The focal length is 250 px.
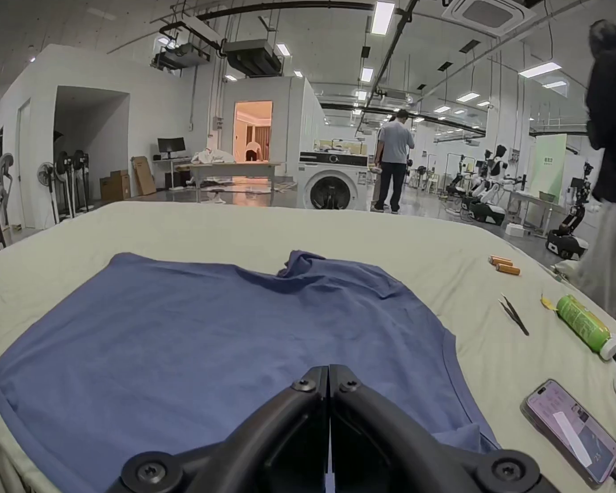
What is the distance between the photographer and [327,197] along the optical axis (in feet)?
7.41

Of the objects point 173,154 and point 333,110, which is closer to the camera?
point 173,154

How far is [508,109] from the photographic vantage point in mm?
4648

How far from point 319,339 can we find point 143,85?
6619mm

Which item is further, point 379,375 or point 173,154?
point 173,154

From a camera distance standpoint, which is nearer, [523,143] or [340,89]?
[523,143]

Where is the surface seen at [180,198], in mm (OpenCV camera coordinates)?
(-2541, -967, 4619)

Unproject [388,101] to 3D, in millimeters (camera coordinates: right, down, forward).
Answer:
(2569, -4947, 7364)

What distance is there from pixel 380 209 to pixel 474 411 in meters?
4.00

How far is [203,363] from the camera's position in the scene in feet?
0.90

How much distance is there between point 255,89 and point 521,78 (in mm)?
7442

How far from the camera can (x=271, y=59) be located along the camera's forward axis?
516.9cm

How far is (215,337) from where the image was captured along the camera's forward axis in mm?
320

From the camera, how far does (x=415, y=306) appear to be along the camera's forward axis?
0.38m

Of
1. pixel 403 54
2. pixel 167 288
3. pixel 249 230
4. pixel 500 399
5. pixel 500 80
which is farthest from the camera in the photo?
pixel 403 54

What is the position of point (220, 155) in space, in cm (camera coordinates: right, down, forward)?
(-83.7, -85.1, 222.0)

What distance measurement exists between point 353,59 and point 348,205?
7745mm

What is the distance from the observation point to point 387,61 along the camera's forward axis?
17.298ft

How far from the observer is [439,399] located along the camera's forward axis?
0.21m

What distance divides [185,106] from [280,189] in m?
3.73

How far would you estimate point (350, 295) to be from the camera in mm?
392

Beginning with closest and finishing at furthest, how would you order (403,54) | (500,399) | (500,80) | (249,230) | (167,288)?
(500,399) < (167,288) < (249,230) < (500,80) < (403,54)

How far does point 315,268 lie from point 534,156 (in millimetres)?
6168
